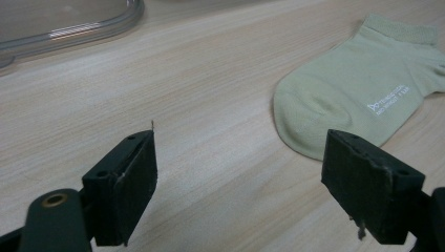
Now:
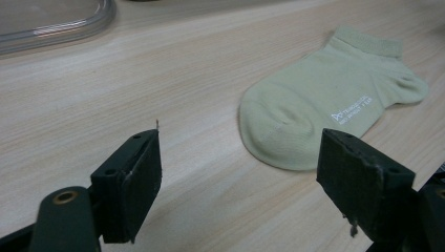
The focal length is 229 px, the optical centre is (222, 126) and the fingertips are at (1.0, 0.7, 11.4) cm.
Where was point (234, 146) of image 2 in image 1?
[270, 138]
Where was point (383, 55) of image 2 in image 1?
[417, 42]
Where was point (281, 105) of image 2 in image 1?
[316, 96]
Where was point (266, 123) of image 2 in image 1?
[302, 114]
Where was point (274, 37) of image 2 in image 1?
[301, 28]
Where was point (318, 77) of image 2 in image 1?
[350, 67]
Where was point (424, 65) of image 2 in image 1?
out of view
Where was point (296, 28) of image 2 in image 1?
[323, 19]
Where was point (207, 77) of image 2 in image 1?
[237, 70]
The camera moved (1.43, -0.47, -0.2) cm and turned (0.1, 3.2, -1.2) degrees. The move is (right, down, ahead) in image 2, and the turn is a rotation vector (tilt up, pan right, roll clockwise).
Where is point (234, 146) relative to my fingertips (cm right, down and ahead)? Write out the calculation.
Match in image 1: (270, 138)
Lens distortion: small
Corrected for the turn = (270, 138) rotated by (-0.1, -3.2, 1.2) degrees = (257, 139)
Disparity in x = 257 - 234 = 23 px
Pixels from centre = 257 - 222 = 35 px
Depth = (focal length × move right - pixels from centre × move ahead) / disparity = (229 × 1.43 - 35 × (-0.2)) / 23 = (327.47 - (-7)) / 23 = 334.47 / 23 = 14.5 cm
Right of the camera = (x - centre x) × depth / focal length = (234 - 222) × 14.5 / 229 = 0.8 cm
Down from the camera = (y - centre y) × depth / focal length = (146 - 126) × 14.5 / 229 = 1.3 cm
Offset = (right, down, depth) - fingertips = (0.8, 1.3, 14.5) - (1.0, 0.7, 11.4) = (-0.2, 0.6, 3.1) cm
Between the fingers? no
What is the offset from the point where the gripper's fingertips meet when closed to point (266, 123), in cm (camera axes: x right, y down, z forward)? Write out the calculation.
Match in image 1: (302, 114)
Lens distortion: small
Corrected for the turn = (302, 114) rotated by (-0.1, -3.2, 1.2) degrees = (288, 116)
Disparity in x = 288 - 266 = 22 px
Pixels from centre = 288 - 222 = 66 px
Depth = (focal length × move right - pixels from centre × move ahead) / disparity = (229 × 1.43 - 66 × (-0.2)) / 22 = (327.47 - (-13.2)) / 22 = 340.67 / 22 = 15.5 cm
Right of the camera = (x - centre x) × depth / focal length = (266 - 222) × 15.5 / 229 = 3.0 cm
Down from the camera = (y - centre y) × depth / focal length = (123 - 126) × 15.5 / 229 = -0.2 cm
Offset = (right, down, depth) - fingertips = (3.0, -0.2, 15.5) - (1.0, 0.7, 11.4) = (2.0, -0.9, 4.1) cm
Between the fingers? no
